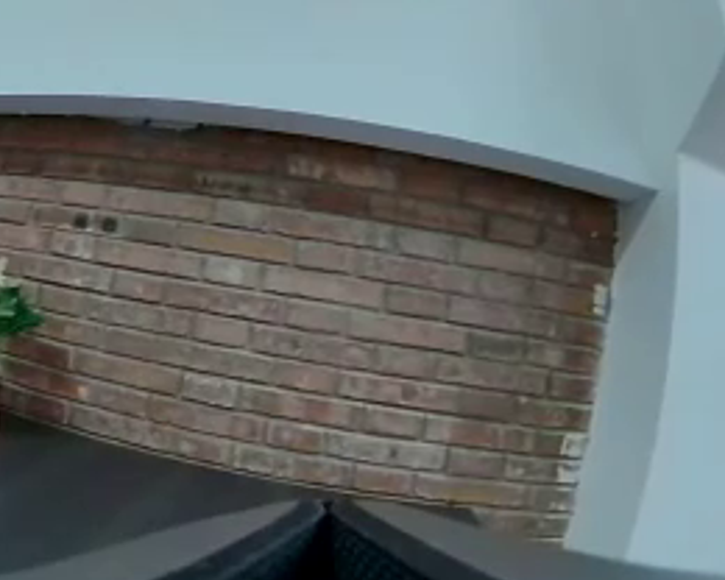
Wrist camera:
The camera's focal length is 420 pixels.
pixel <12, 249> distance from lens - 29.9 in.
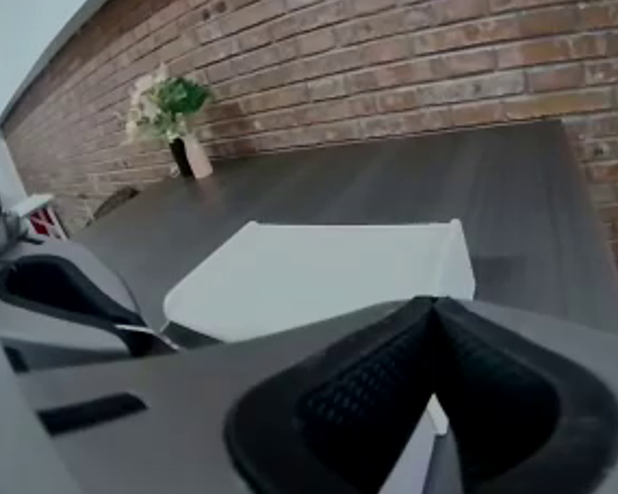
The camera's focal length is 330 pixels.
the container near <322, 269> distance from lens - 11.5 in.
